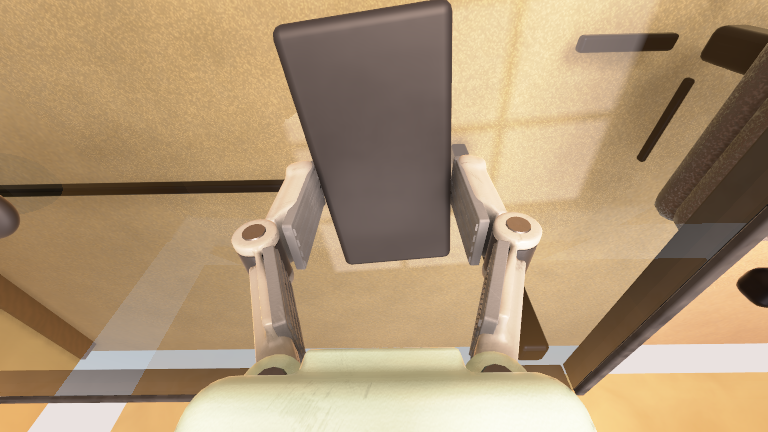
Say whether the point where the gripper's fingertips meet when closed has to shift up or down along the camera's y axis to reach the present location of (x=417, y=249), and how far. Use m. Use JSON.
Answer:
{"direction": "down", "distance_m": 0.028}

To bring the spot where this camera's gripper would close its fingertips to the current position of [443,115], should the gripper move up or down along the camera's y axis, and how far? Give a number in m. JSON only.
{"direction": "up", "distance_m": 0.029}

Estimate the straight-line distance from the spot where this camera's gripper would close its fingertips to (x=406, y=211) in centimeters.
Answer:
1.7

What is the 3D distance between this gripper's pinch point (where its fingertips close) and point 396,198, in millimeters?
8

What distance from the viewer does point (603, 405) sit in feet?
7.05

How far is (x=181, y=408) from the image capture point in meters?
2.19

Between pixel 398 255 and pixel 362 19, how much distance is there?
0.11 m

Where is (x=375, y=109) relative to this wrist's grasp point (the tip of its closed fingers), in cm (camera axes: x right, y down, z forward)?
(-0.4, -3.0, -2.2)

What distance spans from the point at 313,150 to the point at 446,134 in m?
0.06

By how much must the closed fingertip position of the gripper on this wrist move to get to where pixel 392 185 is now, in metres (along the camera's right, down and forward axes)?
(0.003, -0.004, 0.001)

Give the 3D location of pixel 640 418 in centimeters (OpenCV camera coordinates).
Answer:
(176.4, 139.3, 208.6)

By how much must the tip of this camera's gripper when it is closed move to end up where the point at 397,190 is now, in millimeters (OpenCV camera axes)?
(5, -2, 3)

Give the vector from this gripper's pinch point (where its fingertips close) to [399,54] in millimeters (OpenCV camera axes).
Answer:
(4, -45, -34)

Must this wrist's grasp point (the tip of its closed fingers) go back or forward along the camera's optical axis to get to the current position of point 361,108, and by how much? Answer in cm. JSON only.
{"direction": "back", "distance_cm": 2.2}

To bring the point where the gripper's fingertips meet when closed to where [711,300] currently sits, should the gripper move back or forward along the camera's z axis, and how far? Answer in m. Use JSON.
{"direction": "forward", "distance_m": 1.518}

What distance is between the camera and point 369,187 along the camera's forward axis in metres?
0.14

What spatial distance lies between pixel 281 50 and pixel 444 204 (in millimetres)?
91

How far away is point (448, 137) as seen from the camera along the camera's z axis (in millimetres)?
123

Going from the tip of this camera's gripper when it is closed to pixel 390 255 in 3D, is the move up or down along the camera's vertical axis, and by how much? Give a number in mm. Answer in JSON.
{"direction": "down", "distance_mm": 32}

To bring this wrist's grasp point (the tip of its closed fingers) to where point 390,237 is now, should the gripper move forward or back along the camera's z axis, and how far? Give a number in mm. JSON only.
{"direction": "forward", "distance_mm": 22}
